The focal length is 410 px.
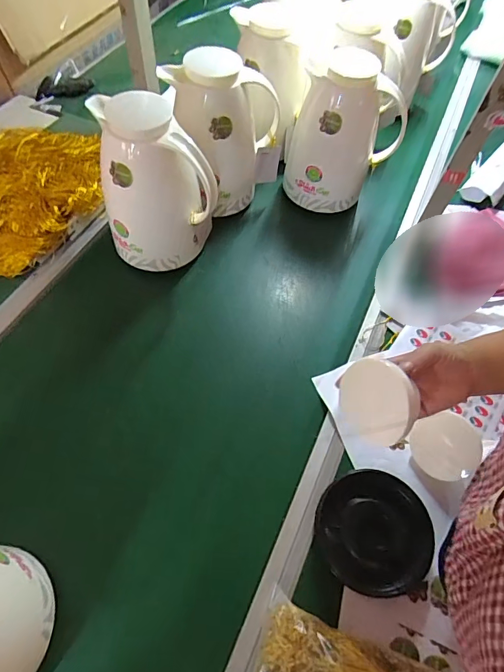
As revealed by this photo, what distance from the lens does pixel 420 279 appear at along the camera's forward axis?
0.754m

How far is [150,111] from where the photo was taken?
1.944ft

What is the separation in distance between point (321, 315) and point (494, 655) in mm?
517

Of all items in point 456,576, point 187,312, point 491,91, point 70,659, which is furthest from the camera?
point 187,312

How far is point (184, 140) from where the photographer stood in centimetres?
57.5

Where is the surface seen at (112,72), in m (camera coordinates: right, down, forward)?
(-0.352, -0.664, 1.038)

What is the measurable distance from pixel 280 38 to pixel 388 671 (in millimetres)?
948

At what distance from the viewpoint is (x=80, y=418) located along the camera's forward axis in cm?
60.1

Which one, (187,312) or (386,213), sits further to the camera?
(386,213)

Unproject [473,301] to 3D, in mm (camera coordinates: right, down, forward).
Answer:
(401, -62, 744)

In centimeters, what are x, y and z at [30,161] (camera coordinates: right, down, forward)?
(-41.2, -32.4, 76.5)

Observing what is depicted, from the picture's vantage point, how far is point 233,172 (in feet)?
2.854

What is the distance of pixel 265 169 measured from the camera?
82.2 centimetres

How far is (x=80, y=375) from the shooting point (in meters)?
0.619

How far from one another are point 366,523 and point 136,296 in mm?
490

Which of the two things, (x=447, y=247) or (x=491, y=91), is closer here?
(x=491, y=91)

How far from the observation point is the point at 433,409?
456mm

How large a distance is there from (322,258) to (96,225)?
1.410 feet

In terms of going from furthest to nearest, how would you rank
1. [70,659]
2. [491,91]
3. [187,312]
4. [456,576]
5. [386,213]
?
[386,213]
[187,312]
[491,91]
[70,659]
[456,576]

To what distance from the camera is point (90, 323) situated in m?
0.654

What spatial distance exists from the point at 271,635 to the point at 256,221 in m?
0.665

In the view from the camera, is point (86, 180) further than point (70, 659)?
Yes

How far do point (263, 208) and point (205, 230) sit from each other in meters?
0.183
